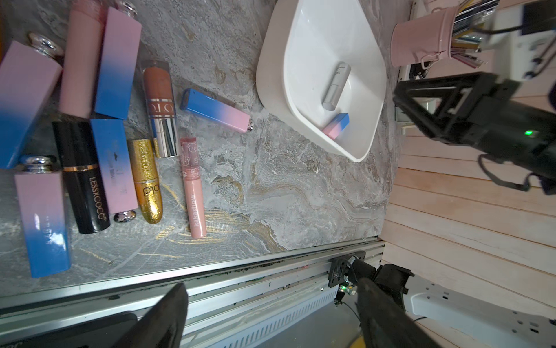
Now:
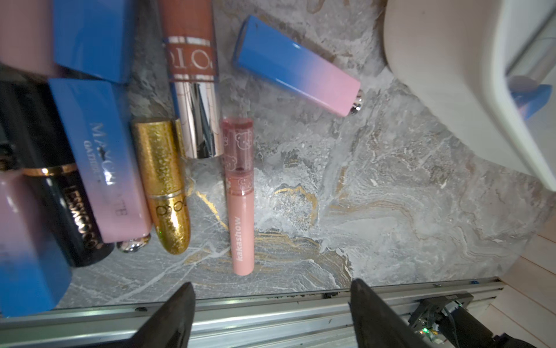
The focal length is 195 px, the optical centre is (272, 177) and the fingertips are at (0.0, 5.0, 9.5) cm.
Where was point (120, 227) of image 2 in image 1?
[121, 201]
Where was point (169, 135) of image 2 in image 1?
[150, 146]
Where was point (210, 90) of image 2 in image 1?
[172, 121]
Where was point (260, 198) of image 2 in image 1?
[205, 186]
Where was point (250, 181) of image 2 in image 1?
[198, 171]
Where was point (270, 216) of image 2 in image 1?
[212, 198]
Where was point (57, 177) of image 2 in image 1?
[86, 172]
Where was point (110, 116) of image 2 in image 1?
[121, 136]
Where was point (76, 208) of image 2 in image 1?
[95, 191]
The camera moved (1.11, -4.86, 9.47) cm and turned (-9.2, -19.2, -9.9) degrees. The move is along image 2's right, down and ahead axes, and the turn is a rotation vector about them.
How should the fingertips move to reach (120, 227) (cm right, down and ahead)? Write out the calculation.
In image 1: (121, 201)
Lens distortion: small
Without the rotation = (121, 201) rotated by (9.2, 19.2, 9.9) degrees = (207, 151)
Shift in x = 207 - 120 = 87 px
Pixels from centre = 207 - 272 = -65 px
Depth = (focal length * move right - pixels from centre * move ahead) / shift = (195 * 1.11 - (-65) * 9.47) / 87 = (216.45 - (-615.55)) / 87 = 832 / 87 = 9.6 cm
Right of the camera: about -7.5 cm
Down from the camera: about 2.2 cm
From the fingertips = (right, down, depth) - fingertips = (-7.5, 2.2, 9.6) - (0.0, 5.0, 9.5) = (-7.5, -2.8, 0.1) cm
Would the fingertips close on that exact spot? no
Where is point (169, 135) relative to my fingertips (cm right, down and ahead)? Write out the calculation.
In image 1: (150, 146)
Lens distortion: small
Without the rotation = (150, 146) rotated by (9.2, 19.2, 9.9) degrees = (233, 105)
Shift in x = 233 - 169 = 64 px
Pixels from centre = 233 - 272 = -39 px
Depth = (focal length * move right - pixels from centre * move ahead) / shift = (195 * 1.11 - (-39) * 9.47) / 64 = (216.45 - (-369.33)) / 64 = 585.78 / 64 = 9.2 cm
Right of the camera = (x - centre x) * depth / focal length = (169 - 272) * 9.2 / 195 = -4.9 cm
Down from the camera = (y - centre y) * depth / focal length = (135 - 177) * 9.2 / 195 = -2.0 cm
From the fingertips = (right, down, depth) - fingertips = (-4.9, -2.0, 9.2) - (0.0, 5.0, 9.5) = (-4.9, -7.0, -0.3) cm
Would the fingertips close on that exact spot? no
